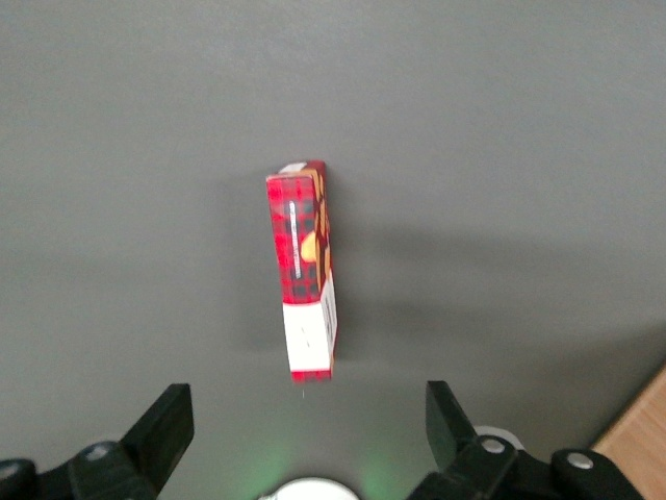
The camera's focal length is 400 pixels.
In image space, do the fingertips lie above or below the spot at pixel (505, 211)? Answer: below
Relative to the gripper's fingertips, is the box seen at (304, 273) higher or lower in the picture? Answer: higher
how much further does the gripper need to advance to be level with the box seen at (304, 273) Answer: 21.7 centimeters
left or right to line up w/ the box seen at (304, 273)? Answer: left
